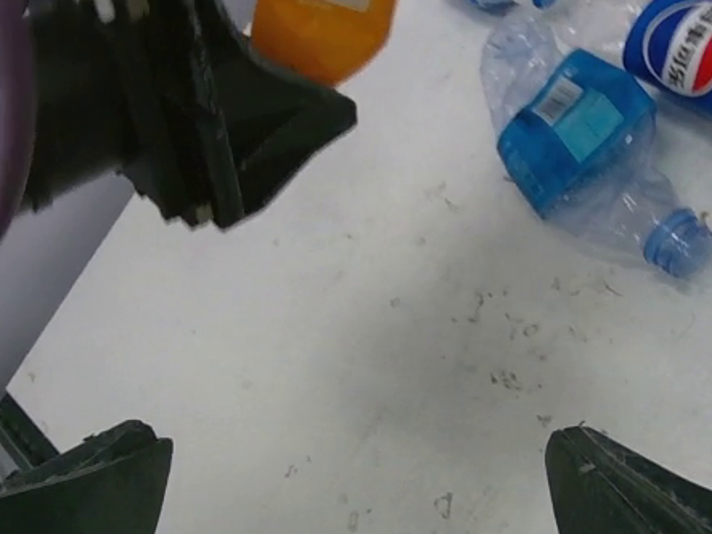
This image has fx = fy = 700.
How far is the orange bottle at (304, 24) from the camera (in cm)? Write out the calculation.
True size ~ 5.7 cm
Edges: (253, 24), (391, 24)
Size in pixels = 391 - 253 = 138 px
Depth = focal length * true size / size in pixels = 700 * 5.7 / 138 = 28.9 cm
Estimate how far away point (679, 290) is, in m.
0.367
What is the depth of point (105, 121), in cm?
23.2
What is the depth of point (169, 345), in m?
0.572
